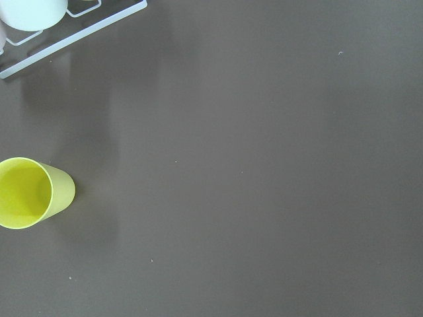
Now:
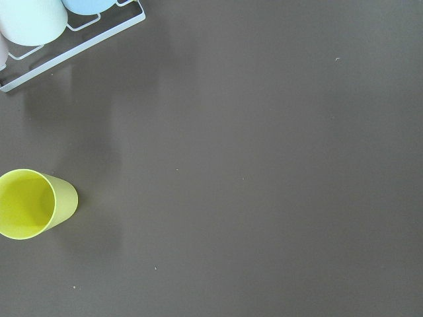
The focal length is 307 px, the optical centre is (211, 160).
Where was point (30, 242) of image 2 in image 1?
[26, 231]
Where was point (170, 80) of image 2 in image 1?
[171, 70]
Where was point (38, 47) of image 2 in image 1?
[36, 32]
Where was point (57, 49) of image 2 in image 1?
[55, 36]
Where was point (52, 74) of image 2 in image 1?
[50, 62]
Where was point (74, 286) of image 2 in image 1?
[70, 277]
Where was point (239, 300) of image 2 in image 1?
[236, 294]
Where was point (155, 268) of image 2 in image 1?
[152, 260]
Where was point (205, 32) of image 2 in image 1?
[207, 21]
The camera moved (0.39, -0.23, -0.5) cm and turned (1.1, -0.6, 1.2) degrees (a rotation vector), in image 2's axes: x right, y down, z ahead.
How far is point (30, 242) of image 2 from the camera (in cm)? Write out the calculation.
Match in image 1: (26, 231)
Lens distortion: small
Without the rotation = (26, 231) rotated by (-1.1, 0.6, -1.2) degrees = (31, 241)
Shift in x = 31 − 30 = 1 px, too small to triangulate
Depth by eye ≈ 39.9 cm
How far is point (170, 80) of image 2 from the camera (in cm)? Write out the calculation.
Match in image 1: (171, 70)
Lens distortion: small
Without the rotation = (171, 70) rotated by (-1.1, 0.6, -1.2) degrees = (173, 77)
Shift in x = 173 − 170 = 3 px, too small to triangulate
Depth by eye ≈ 42.0 cm
